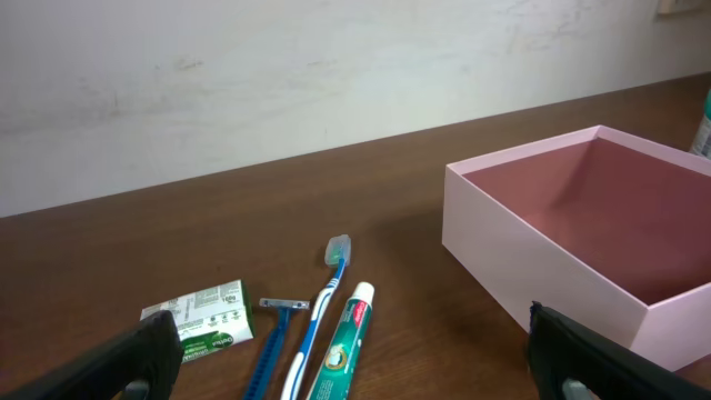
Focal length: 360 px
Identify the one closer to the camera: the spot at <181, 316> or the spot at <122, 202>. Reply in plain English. Measured from the camera, the closer of the spot at <181, 316> and the spot at <122, 202> is the spot at <181, 316>.
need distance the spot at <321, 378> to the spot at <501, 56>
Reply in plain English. A string stretched from the spot at <321, 378> to the spot at <501, 56> would measure 0.62 m.
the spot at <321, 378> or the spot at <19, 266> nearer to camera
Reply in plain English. Of the two, the spot at <321, 378> and the spot at <19, 266>, the one nearest the camera is the spot at <321, 378>.
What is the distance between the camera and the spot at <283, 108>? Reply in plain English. The estimated depth of the spot at <283, 108> from the camera is 0.58 m.
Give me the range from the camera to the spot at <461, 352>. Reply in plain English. Along the camera's viewing axis, the spot at <461, 352> is 0.27 m out.
